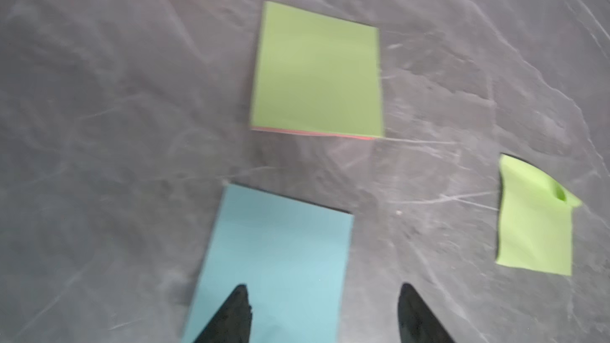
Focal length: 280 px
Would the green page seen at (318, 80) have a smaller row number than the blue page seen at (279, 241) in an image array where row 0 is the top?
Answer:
Yes.
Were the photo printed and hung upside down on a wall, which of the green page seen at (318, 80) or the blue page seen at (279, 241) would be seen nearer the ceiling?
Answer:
The blue page.
